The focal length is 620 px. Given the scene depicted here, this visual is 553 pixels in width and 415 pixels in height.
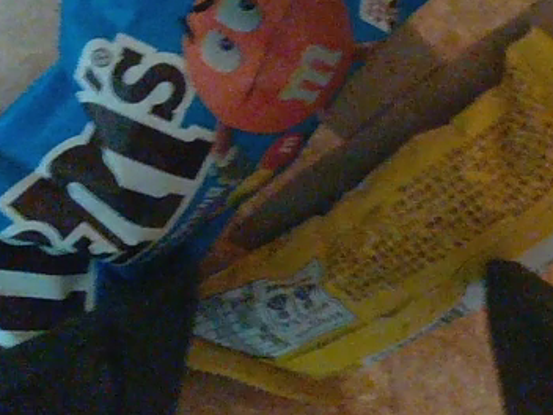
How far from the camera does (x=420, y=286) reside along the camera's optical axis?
0.461 feet

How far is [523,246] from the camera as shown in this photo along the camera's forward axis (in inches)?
5.13

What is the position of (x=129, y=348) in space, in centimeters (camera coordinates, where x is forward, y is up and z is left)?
(11.0, -2.4, 2.5)

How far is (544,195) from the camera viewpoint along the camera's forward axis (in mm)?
124

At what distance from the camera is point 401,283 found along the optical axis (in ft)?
0.462

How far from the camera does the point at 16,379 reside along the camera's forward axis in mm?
83

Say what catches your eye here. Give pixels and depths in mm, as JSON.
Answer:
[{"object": "yellow packet", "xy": [461, 192], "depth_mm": 128}]

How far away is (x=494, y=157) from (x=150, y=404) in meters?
0.083

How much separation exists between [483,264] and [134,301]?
0.074 metres

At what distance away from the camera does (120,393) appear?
10.6 cm

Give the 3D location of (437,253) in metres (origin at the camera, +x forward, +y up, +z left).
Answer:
(0.135, -0.010, -0.036)

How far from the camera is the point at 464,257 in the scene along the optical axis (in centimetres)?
13.4

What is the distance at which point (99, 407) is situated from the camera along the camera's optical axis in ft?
0.323
